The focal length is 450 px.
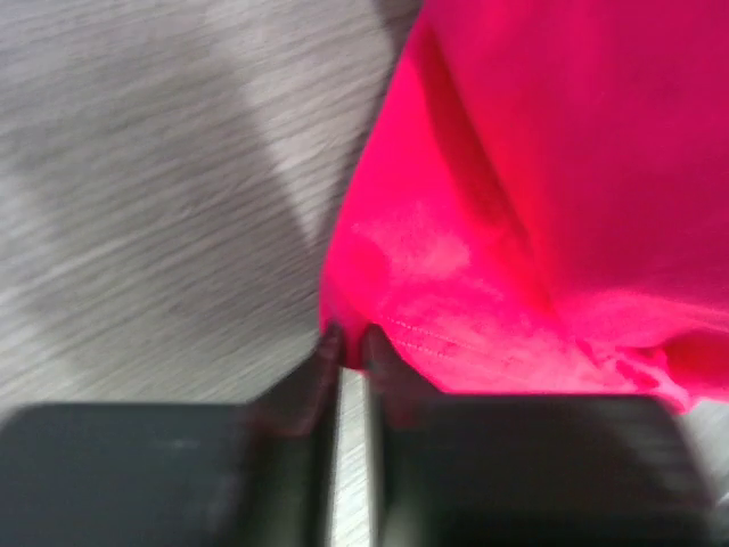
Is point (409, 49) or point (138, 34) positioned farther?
point (409, 49)

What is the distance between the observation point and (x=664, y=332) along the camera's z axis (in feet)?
0.640

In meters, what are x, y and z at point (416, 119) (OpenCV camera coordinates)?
(0.017, -0.053, 0.150)

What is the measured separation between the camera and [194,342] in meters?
0.136

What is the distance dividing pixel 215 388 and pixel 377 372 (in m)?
0.068

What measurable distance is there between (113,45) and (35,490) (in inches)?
4.70

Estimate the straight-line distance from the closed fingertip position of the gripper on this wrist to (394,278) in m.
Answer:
0.024

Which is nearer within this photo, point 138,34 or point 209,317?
point 138,34

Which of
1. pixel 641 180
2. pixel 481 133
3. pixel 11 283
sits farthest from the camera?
pixel 481 133

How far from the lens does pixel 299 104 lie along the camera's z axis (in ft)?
0.443

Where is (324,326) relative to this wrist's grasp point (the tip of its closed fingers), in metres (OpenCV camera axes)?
(-0.011, -0.001, 0.002)

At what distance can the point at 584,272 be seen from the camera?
0.161 m

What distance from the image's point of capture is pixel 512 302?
0.180 meters

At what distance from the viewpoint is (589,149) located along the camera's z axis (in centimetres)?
14.0

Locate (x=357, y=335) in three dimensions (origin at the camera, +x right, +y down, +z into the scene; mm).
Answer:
(-3, 20, 149)

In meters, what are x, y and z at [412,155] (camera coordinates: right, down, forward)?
(0.016, -0.041, 0.152)

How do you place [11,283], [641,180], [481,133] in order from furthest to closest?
[481,133]
[641,180]
[11,283]

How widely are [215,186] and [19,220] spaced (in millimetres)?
49

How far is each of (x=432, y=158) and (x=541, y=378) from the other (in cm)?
11.0

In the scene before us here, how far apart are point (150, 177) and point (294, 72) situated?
0.169 ft

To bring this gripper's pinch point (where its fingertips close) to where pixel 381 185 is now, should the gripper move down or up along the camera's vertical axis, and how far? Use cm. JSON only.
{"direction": "up", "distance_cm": 4.9}

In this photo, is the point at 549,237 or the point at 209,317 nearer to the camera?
the point at 209,317

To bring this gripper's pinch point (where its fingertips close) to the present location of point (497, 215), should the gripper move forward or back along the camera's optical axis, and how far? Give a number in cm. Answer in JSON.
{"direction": "forward", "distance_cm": 1.9}

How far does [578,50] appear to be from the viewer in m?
0.131

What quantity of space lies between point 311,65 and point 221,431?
12.6cm

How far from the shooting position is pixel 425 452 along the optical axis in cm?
3.7

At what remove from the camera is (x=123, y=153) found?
0.390 ft
